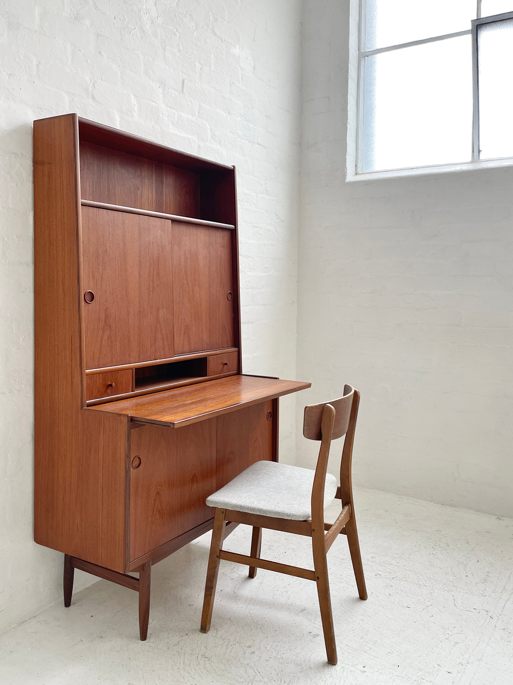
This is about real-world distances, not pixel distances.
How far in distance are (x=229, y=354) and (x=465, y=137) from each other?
1.82 m

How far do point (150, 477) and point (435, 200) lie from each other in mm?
2147

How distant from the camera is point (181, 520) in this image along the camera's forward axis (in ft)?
6.53

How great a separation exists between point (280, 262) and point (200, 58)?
46.4 inches

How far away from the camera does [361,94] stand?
336 centimetres

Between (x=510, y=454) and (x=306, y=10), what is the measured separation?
278 centimetres

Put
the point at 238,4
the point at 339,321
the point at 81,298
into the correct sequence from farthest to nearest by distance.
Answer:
the point at 339,321 > the point at 238,4 > the point at 81,298

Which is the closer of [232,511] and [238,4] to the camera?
[232,511]

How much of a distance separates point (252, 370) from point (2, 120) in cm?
177

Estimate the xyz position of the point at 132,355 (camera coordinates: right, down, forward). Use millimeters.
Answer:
(-433, 45, 1970)

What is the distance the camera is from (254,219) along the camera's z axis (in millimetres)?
3090

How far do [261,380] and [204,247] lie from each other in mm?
604

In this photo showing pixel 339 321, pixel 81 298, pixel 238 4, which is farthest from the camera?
pixel 339 321

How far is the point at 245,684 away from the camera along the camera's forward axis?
165 cm

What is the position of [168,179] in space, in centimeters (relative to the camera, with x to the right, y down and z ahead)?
(-37, -69, 241)

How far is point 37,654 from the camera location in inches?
69.7

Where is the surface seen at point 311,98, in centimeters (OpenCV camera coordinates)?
(33, -146, 339)

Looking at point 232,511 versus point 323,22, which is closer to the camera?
point 232,511

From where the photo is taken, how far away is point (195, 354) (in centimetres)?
228

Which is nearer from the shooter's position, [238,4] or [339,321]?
[238,4]

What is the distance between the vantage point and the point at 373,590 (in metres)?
2.18

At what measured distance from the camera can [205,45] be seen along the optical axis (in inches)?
104

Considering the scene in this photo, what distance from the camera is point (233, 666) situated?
68.2 inches
